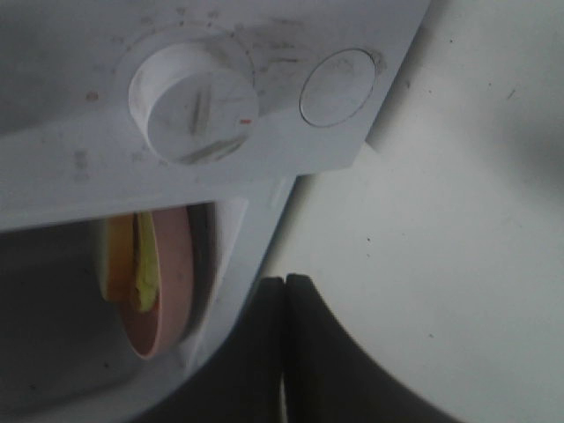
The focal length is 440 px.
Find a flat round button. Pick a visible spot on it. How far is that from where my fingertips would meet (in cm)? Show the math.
Where the fingertips would meet: pixel (282, 308), depth ≈ 12.0 cm
Flat round button: pixel (337, 86), depth ≈ 17.6 cm
Ahead = object depth − fingertip depth = 17.6 − 12.0 = 5.6 cm
Right of the fingertips ≈ 2.2 cm
Down from the fingertips ≈ -7.4 cm
Distance = √(ahead² + right² + down²) = √(5.6² + 2.2² + (-7.4)²) = 9.5 cm
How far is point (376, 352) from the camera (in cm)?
24.8
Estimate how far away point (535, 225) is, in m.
0.163
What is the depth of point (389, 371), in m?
0.240
